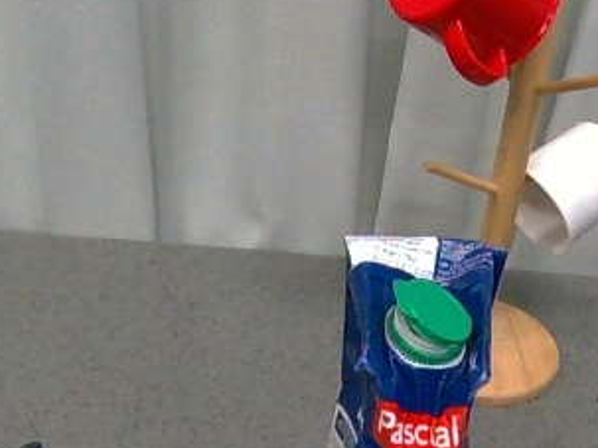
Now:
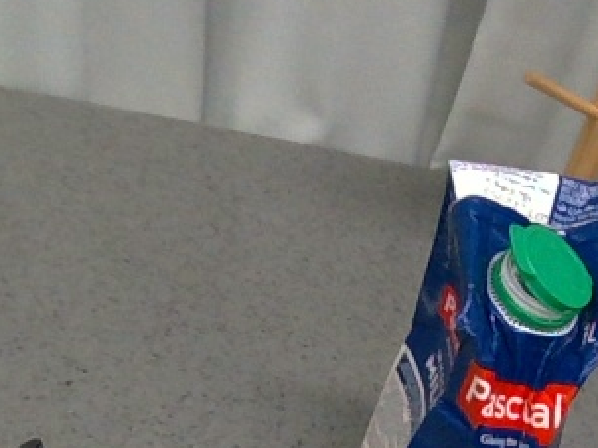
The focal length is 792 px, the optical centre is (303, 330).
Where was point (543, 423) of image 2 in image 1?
[446, 443]
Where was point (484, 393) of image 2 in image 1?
[391, 423]
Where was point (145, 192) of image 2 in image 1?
[107, 307]
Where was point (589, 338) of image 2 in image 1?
[472, 366]
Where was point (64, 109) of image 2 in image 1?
[28, 242]
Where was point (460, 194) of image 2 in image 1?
[355, 261]
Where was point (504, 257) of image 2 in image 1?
[395, 308]
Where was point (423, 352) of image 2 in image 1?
[353, 406]
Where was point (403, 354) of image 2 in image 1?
[338, 412]
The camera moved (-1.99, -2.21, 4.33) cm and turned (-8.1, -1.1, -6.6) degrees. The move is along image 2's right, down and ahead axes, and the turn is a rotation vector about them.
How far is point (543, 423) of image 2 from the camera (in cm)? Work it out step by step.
Same point in image 1: (446, 443)
Lens distortion: small
Corrected for the turn = (446, 443) rotated by (8.1, 1.1, 6.6) degrees = (453, 347)
Parallax in x = 453 - 543 = -90 px
Pixels from centre = 453 - 303 = 150 px
Depth = (focal length * move right - pixels from centre * move ahead) / parallax = (792 * (-1.99) - 150 * 4.33) / (-90) = (-1576.08 - 649.5) / (-90) = -2225.58 / (-90) = 24.7 cm
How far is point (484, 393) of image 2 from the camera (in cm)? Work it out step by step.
Same point in image 1: (391, 423)
Lens distortion: small
Corrected for the turn = (391, 423) rotated by (8.1, 1.1, 6.6) degrees = (401, 321)
Parallax in x = 401 - 484 = -83 px
Pixels from centre = 401 - 303 = 98 px
Depth = (focal length * move right - pixels from centre * move ahead) / parallax = (792 * (-1.99) - 98 * 4.33) / (-83) = (-1576.08 - 424.34) / (-83) = -2000.42 / (-83) = 24.1 cm
